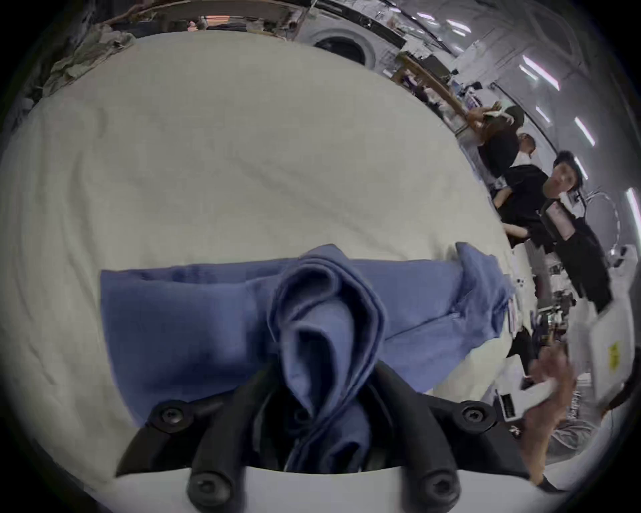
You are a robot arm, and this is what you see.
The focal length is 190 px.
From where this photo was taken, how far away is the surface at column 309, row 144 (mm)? 147 millimetres
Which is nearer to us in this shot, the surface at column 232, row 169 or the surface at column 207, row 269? the surface at column 207, row 269
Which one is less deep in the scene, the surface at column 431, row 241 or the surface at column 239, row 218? the surface at column 239, row 218
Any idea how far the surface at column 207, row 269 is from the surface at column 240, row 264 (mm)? 18 millimetres
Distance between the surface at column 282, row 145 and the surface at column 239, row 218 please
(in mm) 76 millimetres
